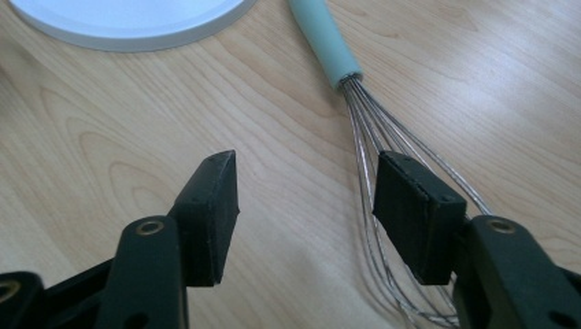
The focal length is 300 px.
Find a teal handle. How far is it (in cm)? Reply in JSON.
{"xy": [329, 41], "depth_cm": 20.3}
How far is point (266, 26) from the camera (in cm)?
23.5
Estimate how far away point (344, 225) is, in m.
0.174
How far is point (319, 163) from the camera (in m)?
0.189
